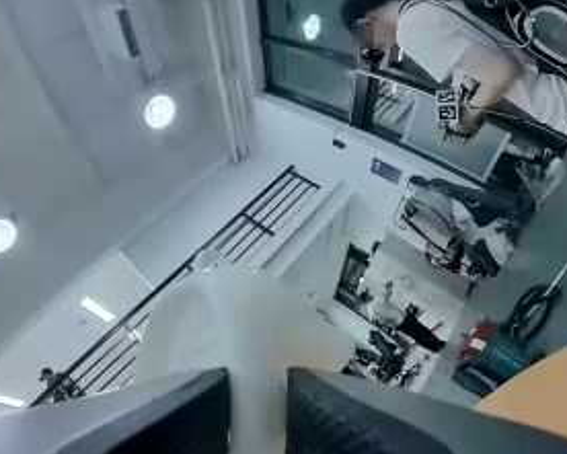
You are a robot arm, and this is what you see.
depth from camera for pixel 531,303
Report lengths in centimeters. 132.7
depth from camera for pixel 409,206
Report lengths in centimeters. 262.9
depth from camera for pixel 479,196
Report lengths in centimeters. 221.0
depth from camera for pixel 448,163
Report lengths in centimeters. 247.4
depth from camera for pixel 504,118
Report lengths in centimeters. 190.6
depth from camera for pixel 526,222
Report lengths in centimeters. 204.0
